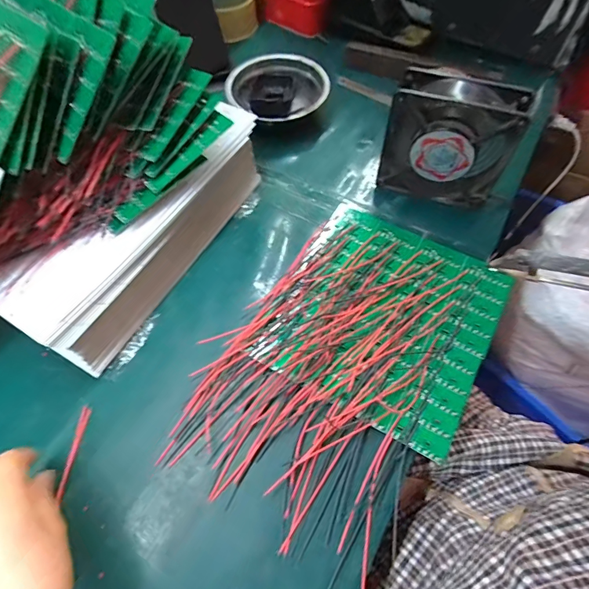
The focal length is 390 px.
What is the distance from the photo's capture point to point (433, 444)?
0.31 metres

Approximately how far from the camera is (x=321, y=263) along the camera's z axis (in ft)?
1.30

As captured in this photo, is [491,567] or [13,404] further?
[13,404]

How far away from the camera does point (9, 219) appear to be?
0.31 meters

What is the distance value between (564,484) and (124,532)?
393 millimetres

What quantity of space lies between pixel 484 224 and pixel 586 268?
0.659ft

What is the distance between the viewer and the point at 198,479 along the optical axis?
0.31 meters

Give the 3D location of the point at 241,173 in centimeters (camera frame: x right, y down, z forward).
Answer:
(-6.9, -15.6, 50.3)

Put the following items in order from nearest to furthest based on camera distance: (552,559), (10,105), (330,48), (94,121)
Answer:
(552,559) → (10,105) → (94,121) → (330,48)

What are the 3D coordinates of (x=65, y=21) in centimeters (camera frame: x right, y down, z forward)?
(-17.3, -20.6, 29.4)

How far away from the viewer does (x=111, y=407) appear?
13.10 inches

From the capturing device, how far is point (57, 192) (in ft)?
1.03

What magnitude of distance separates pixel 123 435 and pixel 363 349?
0.712 feet

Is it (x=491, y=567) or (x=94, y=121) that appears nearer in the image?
(x=491, y=567)

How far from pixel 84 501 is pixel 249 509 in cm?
12.7

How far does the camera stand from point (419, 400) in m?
0.33

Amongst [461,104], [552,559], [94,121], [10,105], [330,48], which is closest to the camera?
[552,559]

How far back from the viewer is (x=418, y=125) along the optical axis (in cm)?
38.1

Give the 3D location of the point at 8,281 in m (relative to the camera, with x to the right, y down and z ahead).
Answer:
(-0.236, -0.011, 0.321)

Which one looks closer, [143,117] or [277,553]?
[277,553]

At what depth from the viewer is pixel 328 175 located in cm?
46.5

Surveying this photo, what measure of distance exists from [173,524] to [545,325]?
71.3 cm

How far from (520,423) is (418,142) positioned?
0.32 m
